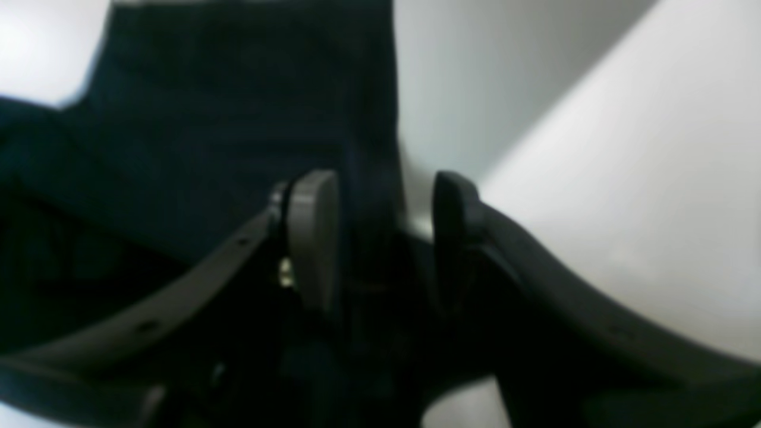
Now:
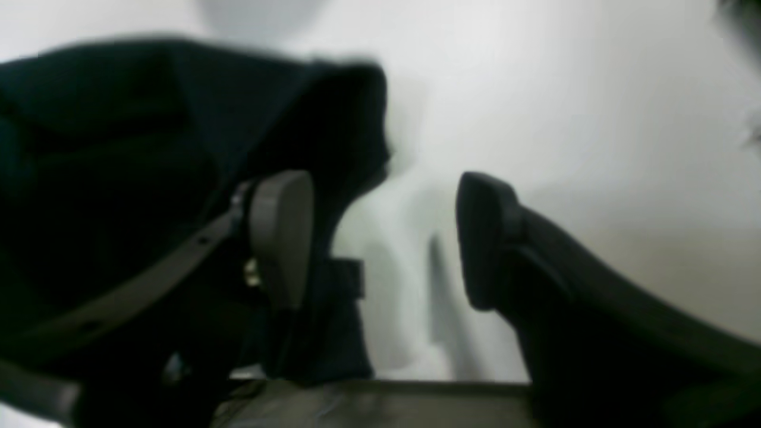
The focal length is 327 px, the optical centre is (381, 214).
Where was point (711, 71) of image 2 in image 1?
out of view
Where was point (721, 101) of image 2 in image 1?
out of view
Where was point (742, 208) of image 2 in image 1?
out of view
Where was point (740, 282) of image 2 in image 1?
out of view
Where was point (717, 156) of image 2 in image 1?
out of view
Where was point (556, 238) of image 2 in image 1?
on the gripper
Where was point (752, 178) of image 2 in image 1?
out of view
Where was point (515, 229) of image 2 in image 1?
on the gripper
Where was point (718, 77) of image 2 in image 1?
out of view
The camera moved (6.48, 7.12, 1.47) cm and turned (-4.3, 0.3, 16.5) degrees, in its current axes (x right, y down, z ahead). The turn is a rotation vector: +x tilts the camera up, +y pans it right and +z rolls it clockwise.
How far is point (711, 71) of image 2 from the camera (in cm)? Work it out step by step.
Same point in image 1: out of view, so can't triangulate
Estimated depth ≈ 14.1 cm
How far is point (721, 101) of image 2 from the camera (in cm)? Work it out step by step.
Same point in image 1: out of view, so can't triangulate
Estimated depth ≈ 14.1 cm
